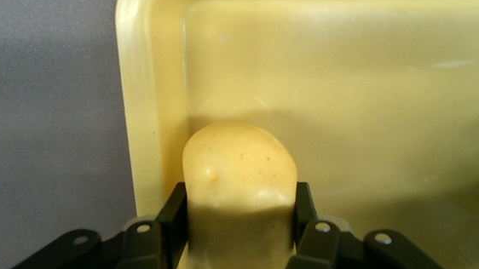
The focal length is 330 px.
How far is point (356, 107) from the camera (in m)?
0.197
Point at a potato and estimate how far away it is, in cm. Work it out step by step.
Position in the image: (239, 174)
Edges: (187, 205), (294, 205)
Apparent size = 294 - 187 = 107 px
True size ≈ 4.2 cm
Depth = focal length · true size / apparent size = 330 · 4.2 / 107 = 13.0 cm
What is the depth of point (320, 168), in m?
0.202
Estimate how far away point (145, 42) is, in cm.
16.2
